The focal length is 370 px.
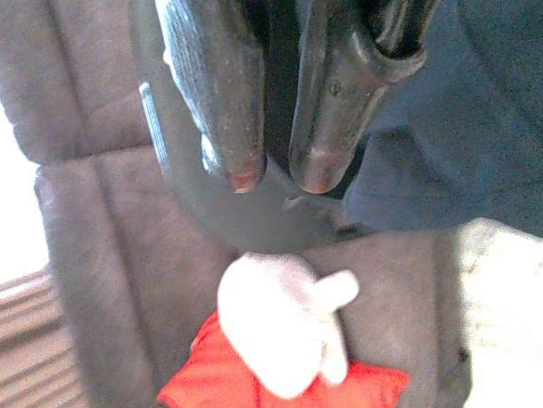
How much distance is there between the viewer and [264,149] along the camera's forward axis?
0.084m

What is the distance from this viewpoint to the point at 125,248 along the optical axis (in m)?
0.842

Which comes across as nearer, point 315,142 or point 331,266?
point 315,142

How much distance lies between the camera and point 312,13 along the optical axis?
0.061 m

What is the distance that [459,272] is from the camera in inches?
29.61

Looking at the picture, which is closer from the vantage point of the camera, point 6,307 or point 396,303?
point 396,303

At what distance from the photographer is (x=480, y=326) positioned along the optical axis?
0.941 metres

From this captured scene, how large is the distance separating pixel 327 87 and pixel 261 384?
685mm

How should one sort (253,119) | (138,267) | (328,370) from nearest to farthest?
(253,119), (328,370), (138,267)

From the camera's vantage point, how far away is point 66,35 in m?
0.810

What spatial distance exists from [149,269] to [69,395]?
530mm

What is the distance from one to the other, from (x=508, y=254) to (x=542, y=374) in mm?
293

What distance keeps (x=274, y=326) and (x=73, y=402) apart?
2.685ft

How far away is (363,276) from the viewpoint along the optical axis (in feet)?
2.100

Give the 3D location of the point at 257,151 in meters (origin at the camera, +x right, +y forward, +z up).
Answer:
(-0.003, 0.081, 0.011)

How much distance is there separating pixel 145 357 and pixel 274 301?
17.16 inches

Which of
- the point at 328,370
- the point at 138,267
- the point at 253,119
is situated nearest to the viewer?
the point at 253,119

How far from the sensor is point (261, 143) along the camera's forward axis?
3.10 inches

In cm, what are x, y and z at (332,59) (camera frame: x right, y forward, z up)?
(1.0, 6.2, 2.4)

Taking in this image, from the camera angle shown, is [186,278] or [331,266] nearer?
[331,266]

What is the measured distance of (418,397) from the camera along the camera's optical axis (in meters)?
0.673

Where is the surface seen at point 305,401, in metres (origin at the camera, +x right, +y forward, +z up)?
(0.057, 0.625, -0.336)

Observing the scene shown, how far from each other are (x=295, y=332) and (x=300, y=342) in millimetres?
18
